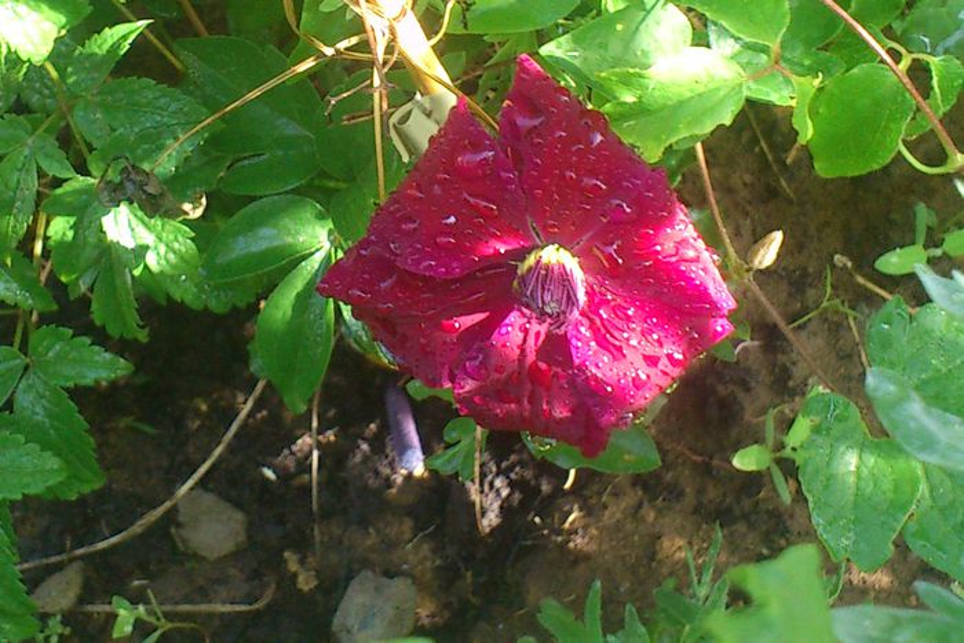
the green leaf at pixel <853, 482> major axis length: 0.042 m
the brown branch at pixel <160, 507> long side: 0.100 m
